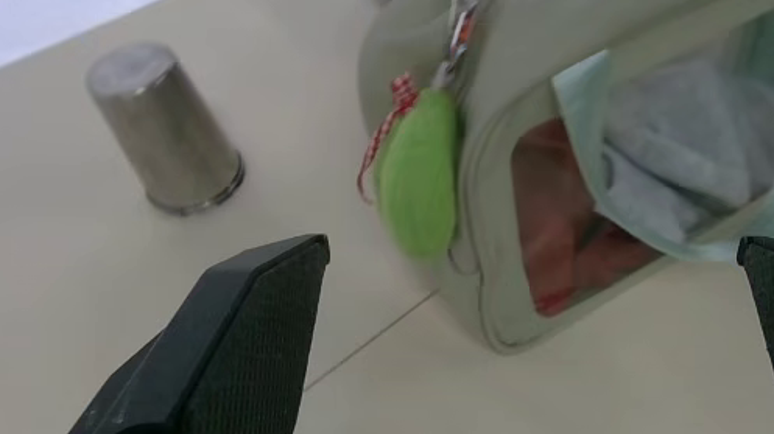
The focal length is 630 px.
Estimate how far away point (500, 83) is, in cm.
20.0
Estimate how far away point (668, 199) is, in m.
0.300
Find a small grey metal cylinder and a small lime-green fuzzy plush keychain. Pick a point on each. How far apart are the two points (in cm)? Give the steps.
Small grey metal cylinder: pixel (165, 128), depth ≈ 34.3 cm
Small lime-green fuzzy plush keychain: pixel (419, 168), depth ≈ 19.5 cm
Gap in the image plane ≈ 15.9 cm
Depth gap = 34.3 − 19.5 = 14.8 cm
Distance = √(gap in the image plane² + depth gap²) = √(15.9² + 14.8²) = 21.7 cm
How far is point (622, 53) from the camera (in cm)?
21.0
